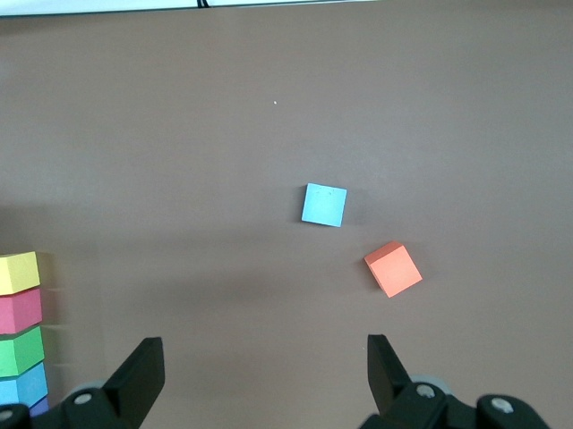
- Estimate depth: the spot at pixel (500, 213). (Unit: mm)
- I'd estimate 587mm.
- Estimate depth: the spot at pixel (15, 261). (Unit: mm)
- I'd estimate 561mm.
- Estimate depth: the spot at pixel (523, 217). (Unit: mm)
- I'd estimate 587mm.
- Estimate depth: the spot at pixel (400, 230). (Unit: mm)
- I'd estimate 593mm.
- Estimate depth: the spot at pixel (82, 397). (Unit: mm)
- I'd estimate 103mm.
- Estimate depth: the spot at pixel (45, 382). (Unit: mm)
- I'd estimate 613mm.
